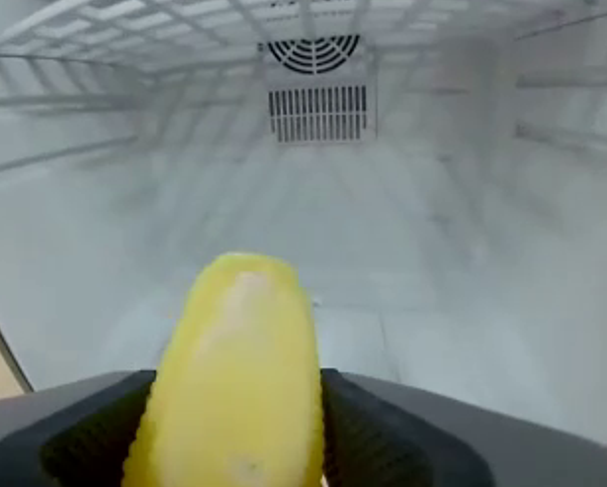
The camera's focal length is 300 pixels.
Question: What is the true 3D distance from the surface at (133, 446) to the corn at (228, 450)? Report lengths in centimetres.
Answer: Somewhere around 3.5 centimetres.

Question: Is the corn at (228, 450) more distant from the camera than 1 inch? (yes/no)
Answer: Yes.

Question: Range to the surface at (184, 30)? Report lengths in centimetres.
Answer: About 15.8 centimetres.

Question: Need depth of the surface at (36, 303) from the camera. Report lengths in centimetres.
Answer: About 14.8 centimetres from the camera.

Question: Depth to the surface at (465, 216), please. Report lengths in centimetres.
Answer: Roughly 27.5 centimetres.

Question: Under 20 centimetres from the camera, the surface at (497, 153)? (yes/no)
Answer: No.

